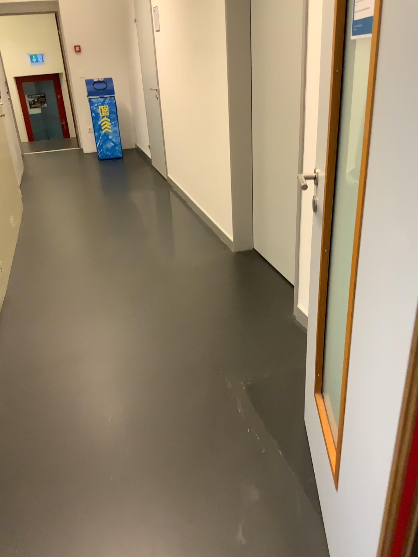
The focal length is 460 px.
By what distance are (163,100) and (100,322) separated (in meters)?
3.17

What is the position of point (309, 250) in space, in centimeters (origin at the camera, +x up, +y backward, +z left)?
(7, -154, -34)

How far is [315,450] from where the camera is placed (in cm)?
156

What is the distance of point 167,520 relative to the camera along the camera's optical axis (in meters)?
1.51

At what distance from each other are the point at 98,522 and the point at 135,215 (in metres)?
3.21

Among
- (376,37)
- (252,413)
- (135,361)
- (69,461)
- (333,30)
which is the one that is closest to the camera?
(376,37)

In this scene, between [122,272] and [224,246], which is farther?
[224,246]

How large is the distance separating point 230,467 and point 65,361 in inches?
42.0

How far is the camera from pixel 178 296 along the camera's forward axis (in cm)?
290

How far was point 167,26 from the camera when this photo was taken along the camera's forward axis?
4.33 meters

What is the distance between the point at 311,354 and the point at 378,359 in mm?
833

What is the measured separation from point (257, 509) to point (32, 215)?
3720mm

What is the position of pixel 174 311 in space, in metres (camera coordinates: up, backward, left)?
(-0.23, -2.73, 0.20)

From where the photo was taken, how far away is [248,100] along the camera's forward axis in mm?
3059

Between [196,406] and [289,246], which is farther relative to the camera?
[289,246]

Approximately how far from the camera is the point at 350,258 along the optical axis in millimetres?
997

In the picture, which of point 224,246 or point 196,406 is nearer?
point 196,406

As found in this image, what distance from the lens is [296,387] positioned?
206 cm

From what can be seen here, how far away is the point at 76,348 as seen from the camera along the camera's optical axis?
2436 mm

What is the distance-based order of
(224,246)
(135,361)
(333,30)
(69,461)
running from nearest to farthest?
(333,30) → (69,461) → (135,361) → (224,246)

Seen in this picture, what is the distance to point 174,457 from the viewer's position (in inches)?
68.7

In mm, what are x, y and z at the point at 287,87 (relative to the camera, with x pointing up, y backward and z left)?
(1015, -2529, -434)

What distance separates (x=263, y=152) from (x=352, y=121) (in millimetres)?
1978
